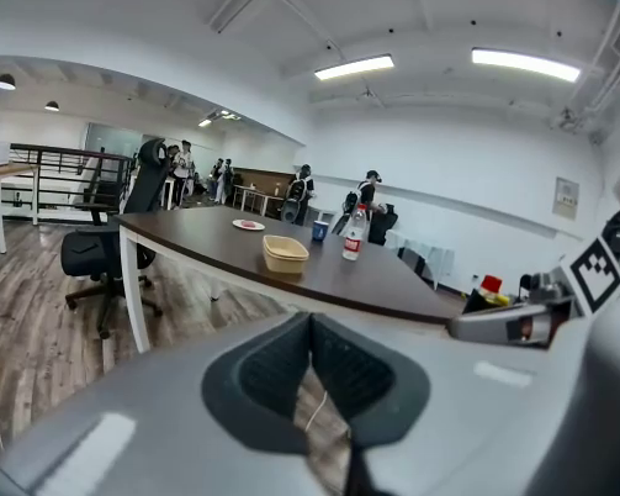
<question>The surface at (416, 112) is how far from the camera? (Unit: m)</question>
<answer>2.61 meters</answer>
<question>how far the surface at (416, 112) from the surface at (321, 51)
(Unit: m)</question>
<answer>2.01 meters</answer>
<question>Distance between the surface at (184, 317) and the surface at (440, 207) please
(Unit: m)</question>
<answer>3.63 meters</answer>
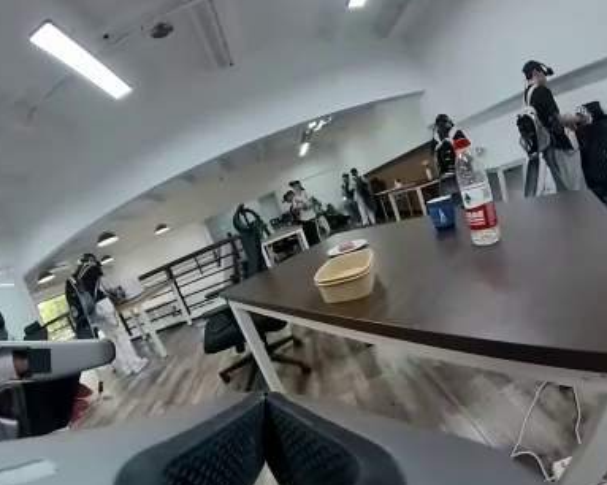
<question>The surface at (398, 186) is how far from the camera? (Unit: m)</question>
<answer>4.92 meters</answer>
<question>how far the surface at (457, 287) from the surface at (103, 156)
(Unit: m)</question>
<answer>4.00 meters</answer>
<question>Distance between the surface at (211, 278) and the surface at (300, 111) please
(Unit: m)</question>
<answer>3.32 meters</answer>
